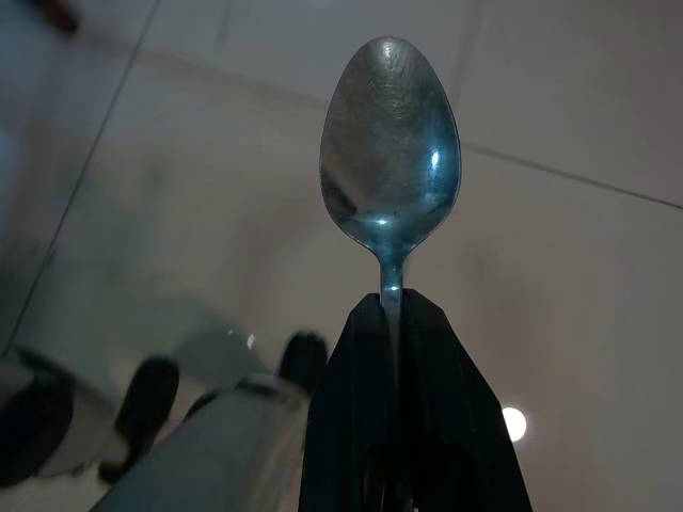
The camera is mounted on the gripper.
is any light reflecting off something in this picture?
yes, there are bright reflections.
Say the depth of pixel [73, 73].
Roughly 0.866 m.
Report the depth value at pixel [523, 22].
Its depth is about 0.839 m.
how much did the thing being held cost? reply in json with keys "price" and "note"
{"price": null, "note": "can't tell the price from a photo"}
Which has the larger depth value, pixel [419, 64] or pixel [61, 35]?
Pixel [61, 35] is further away.
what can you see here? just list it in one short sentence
i can see a metal spoon, black gripper jaws, a tiled floor and some dark shoes.
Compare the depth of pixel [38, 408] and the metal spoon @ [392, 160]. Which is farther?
Pixel [38, 408] is deeper.
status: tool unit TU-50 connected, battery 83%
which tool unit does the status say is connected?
the connected tool unit is TU-50.
